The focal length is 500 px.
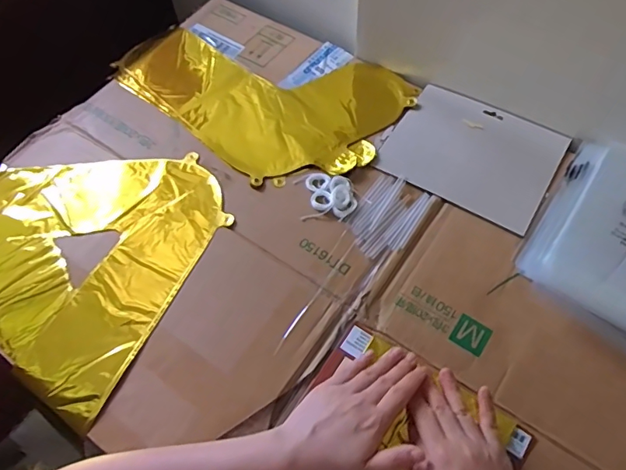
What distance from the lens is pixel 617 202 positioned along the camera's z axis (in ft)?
1.865

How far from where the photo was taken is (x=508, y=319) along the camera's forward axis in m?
0.515

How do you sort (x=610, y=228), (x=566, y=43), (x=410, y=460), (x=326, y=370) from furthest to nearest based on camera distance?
1. (x=566, y=43)
2. (x=610, y=228)
3. (x=326, y=370)
4. (x=410, y=460)

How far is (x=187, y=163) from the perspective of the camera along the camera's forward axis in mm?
623

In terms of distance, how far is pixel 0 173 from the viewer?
636 mm

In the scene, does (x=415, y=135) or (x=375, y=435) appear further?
(x=415, y=135)

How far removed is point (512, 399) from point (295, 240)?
0.274m

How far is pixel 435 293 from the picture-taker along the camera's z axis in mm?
535

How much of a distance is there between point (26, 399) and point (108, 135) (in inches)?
29.05

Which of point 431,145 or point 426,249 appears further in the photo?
point 431,145

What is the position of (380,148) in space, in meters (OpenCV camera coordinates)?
(0.085, -0.110, 0.633)

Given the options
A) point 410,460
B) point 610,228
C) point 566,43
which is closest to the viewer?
point 410,460

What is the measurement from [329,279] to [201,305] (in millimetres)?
143

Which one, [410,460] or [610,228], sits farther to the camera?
[610,228]

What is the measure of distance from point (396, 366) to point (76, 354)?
32.8 centimetres

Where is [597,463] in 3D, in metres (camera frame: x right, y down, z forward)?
(0.255, 0.205, 0.454)

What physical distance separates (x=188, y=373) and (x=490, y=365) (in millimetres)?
301

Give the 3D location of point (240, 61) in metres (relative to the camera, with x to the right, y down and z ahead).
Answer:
(-0.106, -0.253, 0.719)

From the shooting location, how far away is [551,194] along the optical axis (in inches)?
23.21

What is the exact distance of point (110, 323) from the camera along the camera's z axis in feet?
1.714

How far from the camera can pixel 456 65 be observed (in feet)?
2.255

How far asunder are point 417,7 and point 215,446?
22.37 inches

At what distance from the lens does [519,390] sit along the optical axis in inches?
18.99
